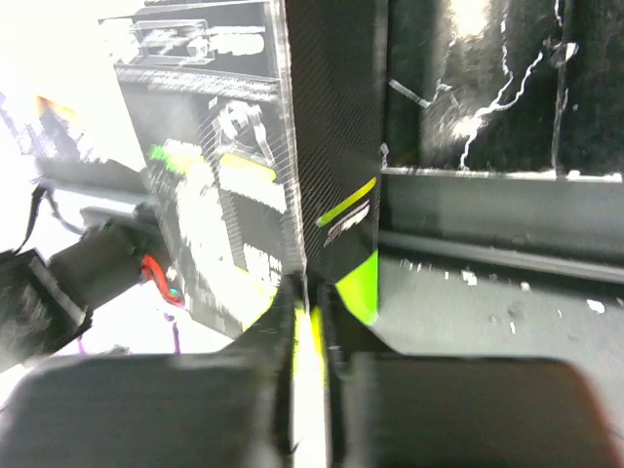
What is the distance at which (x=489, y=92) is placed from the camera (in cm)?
12.1

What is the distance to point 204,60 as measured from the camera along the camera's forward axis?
0.117 meters

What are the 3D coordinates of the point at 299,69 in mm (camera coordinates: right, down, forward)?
(-4, -45, 101)

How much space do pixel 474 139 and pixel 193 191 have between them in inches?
4.34

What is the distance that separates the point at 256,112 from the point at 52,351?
27.8cm

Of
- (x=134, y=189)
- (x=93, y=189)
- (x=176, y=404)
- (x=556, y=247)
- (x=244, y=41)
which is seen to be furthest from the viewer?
(x=93, y=189)

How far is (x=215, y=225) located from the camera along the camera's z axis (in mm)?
161

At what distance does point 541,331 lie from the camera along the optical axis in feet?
0.483

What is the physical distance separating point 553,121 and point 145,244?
32.1cm

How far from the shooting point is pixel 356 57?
0.377ft

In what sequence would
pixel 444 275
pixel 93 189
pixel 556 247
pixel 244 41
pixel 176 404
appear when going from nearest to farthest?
pixel 176 404 < pixel 244 41 < pixel 556 247 < pixel 444 275 < pixel 93 189

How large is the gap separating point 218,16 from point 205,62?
0.016 metres

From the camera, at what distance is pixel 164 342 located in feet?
1.539

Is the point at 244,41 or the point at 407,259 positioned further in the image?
the point at 407,259

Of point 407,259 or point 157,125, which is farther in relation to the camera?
point 407,259

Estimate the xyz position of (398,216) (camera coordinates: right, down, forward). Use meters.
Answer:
(0.037, -0.010, 0.171)

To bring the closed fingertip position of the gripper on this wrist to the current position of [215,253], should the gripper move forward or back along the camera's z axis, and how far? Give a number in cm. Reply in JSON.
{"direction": "forward", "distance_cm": 2.3}

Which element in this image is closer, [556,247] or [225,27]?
[225,27]

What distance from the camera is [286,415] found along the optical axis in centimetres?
5.2

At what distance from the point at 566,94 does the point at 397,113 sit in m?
0.054

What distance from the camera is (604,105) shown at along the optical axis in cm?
10.5

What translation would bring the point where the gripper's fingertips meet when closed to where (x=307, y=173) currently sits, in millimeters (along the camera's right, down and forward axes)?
(-1, -39, -31)

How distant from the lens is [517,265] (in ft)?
0.479

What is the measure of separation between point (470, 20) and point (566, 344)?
0.120 meters

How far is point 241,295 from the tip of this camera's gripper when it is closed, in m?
0.042

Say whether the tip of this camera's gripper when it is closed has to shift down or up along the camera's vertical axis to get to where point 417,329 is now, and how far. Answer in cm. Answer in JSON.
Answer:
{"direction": "down", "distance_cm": 2.5}

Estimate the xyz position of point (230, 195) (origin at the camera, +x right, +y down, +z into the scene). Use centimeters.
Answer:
(-3.2, -1.6, 14.3)
